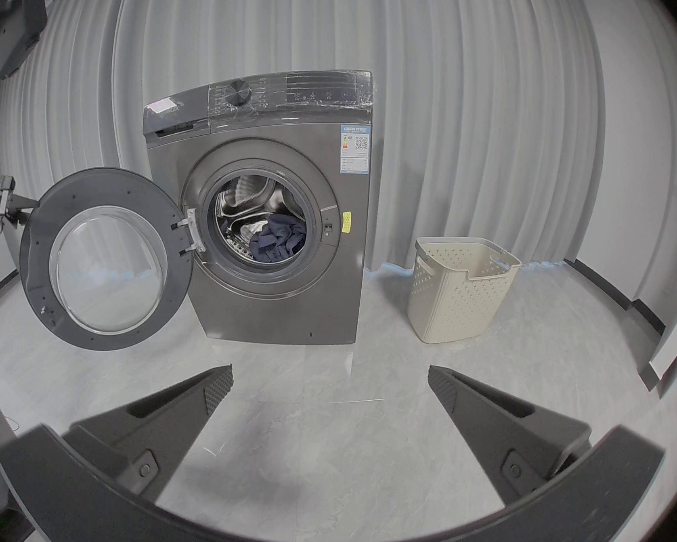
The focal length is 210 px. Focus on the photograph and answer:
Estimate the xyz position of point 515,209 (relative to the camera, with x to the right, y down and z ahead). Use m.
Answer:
(1.153, -0.386, 1.092)

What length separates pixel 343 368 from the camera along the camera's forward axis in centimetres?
69.9

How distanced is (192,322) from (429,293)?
1012 millimetres

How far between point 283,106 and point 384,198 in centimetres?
76.9

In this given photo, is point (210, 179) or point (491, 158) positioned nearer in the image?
point (210, 179)

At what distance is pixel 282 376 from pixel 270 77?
846mm

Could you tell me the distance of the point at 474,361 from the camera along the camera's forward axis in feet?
2.310

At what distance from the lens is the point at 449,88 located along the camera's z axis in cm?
75.1

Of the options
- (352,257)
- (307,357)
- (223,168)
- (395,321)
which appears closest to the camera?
(223,168)

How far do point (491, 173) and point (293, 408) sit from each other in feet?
4.795

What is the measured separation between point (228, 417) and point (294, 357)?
30.5cm

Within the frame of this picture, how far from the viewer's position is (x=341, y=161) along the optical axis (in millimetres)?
449

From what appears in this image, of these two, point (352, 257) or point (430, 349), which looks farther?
point (430, 349)

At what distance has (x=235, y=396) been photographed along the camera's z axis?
1.875 feet

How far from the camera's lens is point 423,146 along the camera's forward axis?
0.932 meters

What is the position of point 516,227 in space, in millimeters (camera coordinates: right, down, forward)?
(1231, -280, 1172)

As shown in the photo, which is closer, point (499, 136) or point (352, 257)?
point (352, 257)

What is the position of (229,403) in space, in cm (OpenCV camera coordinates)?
(-33.7, 42.4, 54.6)

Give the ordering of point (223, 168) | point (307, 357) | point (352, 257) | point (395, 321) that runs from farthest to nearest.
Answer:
point (395, 321) > point (307, 357) > point (352, 257) > point (223, 168)

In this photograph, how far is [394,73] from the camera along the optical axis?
71.1 centimetres

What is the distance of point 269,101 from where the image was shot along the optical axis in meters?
0.360

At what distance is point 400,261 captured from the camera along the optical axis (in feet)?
4.189

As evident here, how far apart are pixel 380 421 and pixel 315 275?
1.568ft
